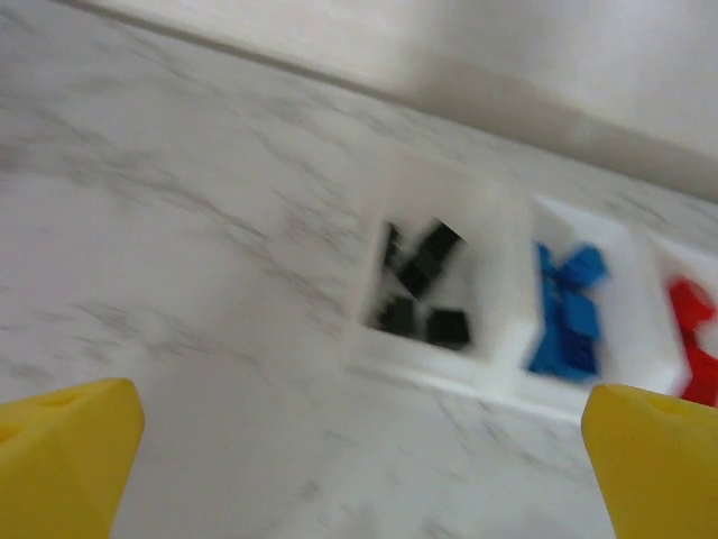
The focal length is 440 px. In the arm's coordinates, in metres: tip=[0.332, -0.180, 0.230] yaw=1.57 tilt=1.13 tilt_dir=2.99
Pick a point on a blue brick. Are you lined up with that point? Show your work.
Blue brick: pixel (585, 270)
Going straight down, the gripper lands at: (254, 504)
Offset right in the image ≈ 0.265 m
Offset up in the image ≈ 0.195 m
Image right, in the arm's axes = (cos(yaw), sin(yaw)) = (cos(1.57), sin(1.57)) = (0.001, 1.000)
Image up, in the arm's axes = (-sin(yaw), cos(yaw)) = (-1.000, 0.001)
Move = offset right × image right + offset up × image up = 0.265 × (0.001, 1.000) + 0.195 × (-1.000, 0.001) = (-0.195, 0.265) m
Goal = tip + move = (0.332, -0.180) + (-0.195, 0.265) = (0.137, 0.085) m
Distance to move = √((-0.195)² + 0.265²) = 0.329 m
Lined up (within 0.02 m)? 0.329 ≥ 0.02, so no
